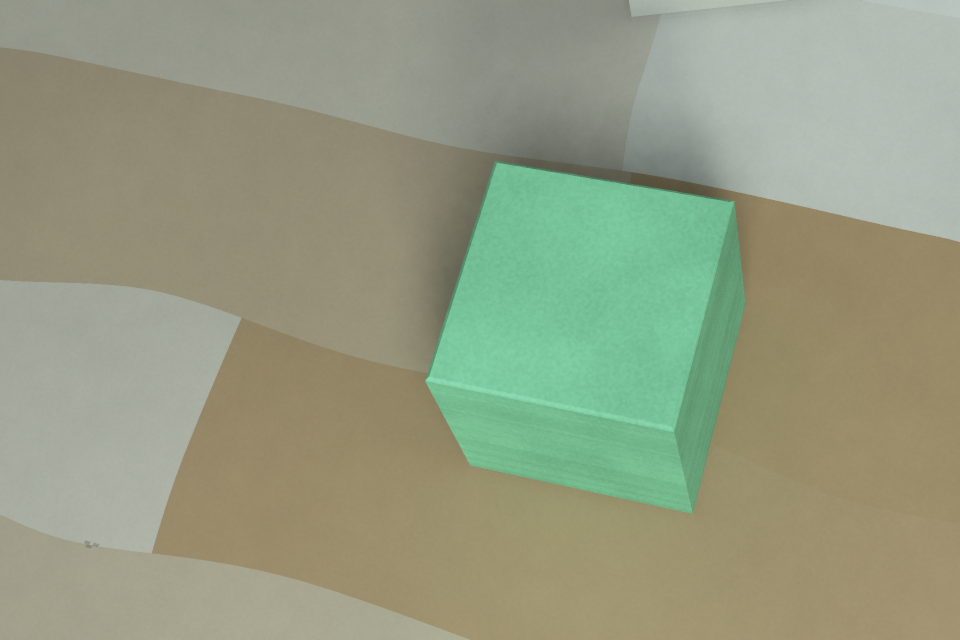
(1) What's the distance to the cube at (592,334) from the camera position? Answer in a sentence.
Solution: The range from the camera to the cube at (592,334) is 32.9 cm.
(2) Distance from camera: which is greater, the surface at (637,208) or the surface at (668,177)? Answer in a sentence.
Solution: Of the surface at (637,208) and the surface at (668,177), the more remote from the camera is the surface at (668,177).
(3) What's the camera's distance to the surface at (421,176)? Answer in a sentence.
Solution: Along the camera's viewing axis, the surface at (421,176) is 40.5 cm out.
(4) How far does the camera sit from the surface at (550,115)? Answer in a sentence.
Solution: The range from the camera to the surface at (550,115) is 40.6 cm.
(5) What distance separates the cube at (592,334) from the surface at (629,369)? Answer in a sentence.
Solution: As the crow flies, the cube at (592,334) to the surface at (629,369) is 1.0 cm.
(6) The surface at (174,157) or the surface at (710,413): which one is nearer the camera? Answer in a sentence.
Solution: Measured from the camera, the closer of the surface at (174,157) and the surface at (710,413) is the surface at (710,413).
(7) What distance separates the surface at (629,369) from the camera? Answer in a sentence.
Solution: Relative to the camera, the surface at (629,369) sits at a depth of 32.5 cm.
(8) How much distance lies between the surface at (421,176) and the surface at (710,413), point to point? Answer in a sentence.
Solution: distance from the surface at (421,176) to the surface at (710,413) is roughly 9.1 cm
